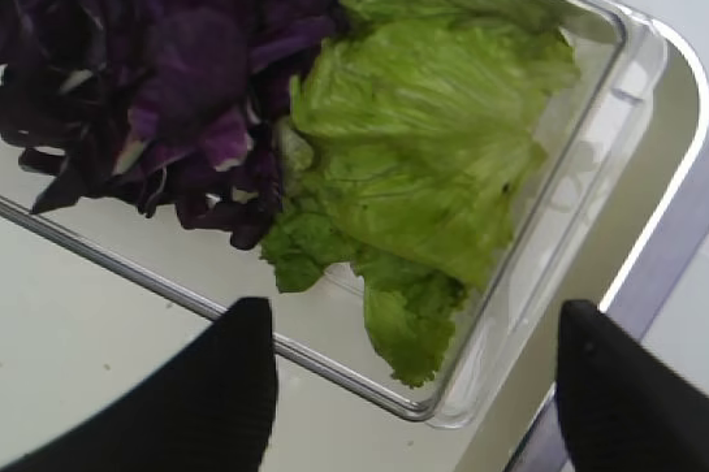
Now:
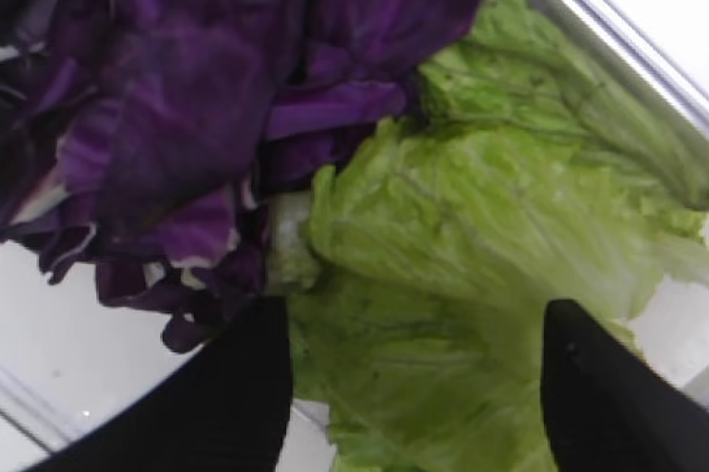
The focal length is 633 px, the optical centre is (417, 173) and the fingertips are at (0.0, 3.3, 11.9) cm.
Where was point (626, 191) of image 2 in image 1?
[495, 39]
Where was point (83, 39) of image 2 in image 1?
[127, 47]
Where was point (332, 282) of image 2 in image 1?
[323, 158]
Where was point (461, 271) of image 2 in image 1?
[395, 116]
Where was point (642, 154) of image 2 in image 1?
[494, 9]
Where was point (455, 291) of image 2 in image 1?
[396, 130]
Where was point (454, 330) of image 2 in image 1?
[412, 168]
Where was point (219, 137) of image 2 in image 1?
[220, 75]
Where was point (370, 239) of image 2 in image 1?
[333, 115]
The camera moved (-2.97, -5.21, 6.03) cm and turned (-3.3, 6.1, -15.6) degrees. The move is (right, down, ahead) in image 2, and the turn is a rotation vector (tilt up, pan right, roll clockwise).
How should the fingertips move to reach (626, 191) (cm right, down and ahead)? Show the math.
Match in image 1: (495, 39)
Lens distortion: small
With the camera's turn undone = (495, 39) rotated by (3.3, -6.1, 15.6) degrees = (467, 19)
Parallax in y = 19 - 191 = -172 px
Pixels from centre = 19 - 173 = -154 px
Depth = (focal length · move down - pixels from centre · move ahead) / parallax = (633 · (-5.21) - (-154) · 6.03) / (-172) = (-3297.93 - (-928.62)) / (-172) = -2369.31 / (-172) = 13.8 cm
Right of the camera = (x - centre x) · depth / focal length = (626 - 417) · 13.8 / 633 = 4.6 cm
Down from the camera = (y - centre y) · depth / focal length = (191 - 173) · 13.8 / 633 = 0.4 cm
From the fingertips = (right, down, depth) - fingertips = (4.6, 0.4, 13.8) - (0.0, 3.3, 11.9) = (4.6, -2.9, 1.9) cm
Between the fingers? no
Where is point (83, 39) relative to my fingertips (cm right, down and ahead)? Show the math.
Match in image 1: (127, 47)
Lens distortion: small
With the camera's turn undone = (127, 47) rotated by (3.3, -6.1, 15.6) degrees = (90, -88)
Parallax in y = -88 - 39 = -127 px
Pixels from centre = -88 - 173 = -261 px
Depth = (focal length · move down - pixels from centre · move ahead) / parallax = (633 · (-5.21) - (-261) · 6.03) / (-127) = (-3297.93 - (-1573.83)) / (-127) = -1724.1 / (-127) = 13.6 cm
Right of the camera = (x - centre x) · depth / focal length = (83 - 417) · 13.6 / 633 = -7.2 cm
Down from the camera = (y - centre y) · depth / focal length = (39 - 173) · 13.6 / 633 = -2.9 cm
From the fingertips = (right, down, depth) - fingertips = (-7.2, -2.9, 13.6) - (0.0, 3.3, 11.9) = (-7.2, -6.2, 1.7) cm
Between the fingers? no
